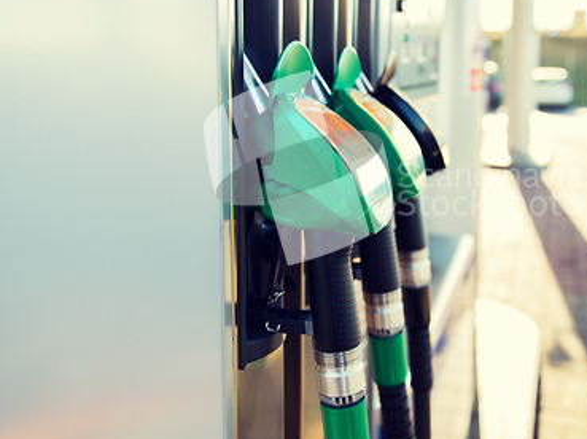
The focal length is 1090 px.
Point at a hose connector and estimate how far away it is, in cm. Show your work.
Location: (341, 377)
Endpoints: (339, 353), (341, 404)
Apparent span = √((341 - 339)² + (404 - 353)²) = 51 px
Actual span ≈ 5.1 cm
Distance = focal length · actual span / apparent span = 1090 · 5.1 / 51 = 109.0 cm
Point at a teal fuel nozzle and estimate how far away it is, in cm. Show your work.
Location: (318, 161)
Endpoints: (279, 59), (355, 237)
Apparent span = √((355 - 279)² + (237 - 59)²) = 194 px
Actual span ≈ 17.7 cm
Distance = focal length · actual span / apparent span = 1090 · 17.7 / 194 = 99.4 cm
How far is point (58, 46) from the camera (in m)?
1.014
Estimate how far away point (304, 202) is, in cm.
99.0
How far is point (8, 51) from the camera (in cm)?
103.6
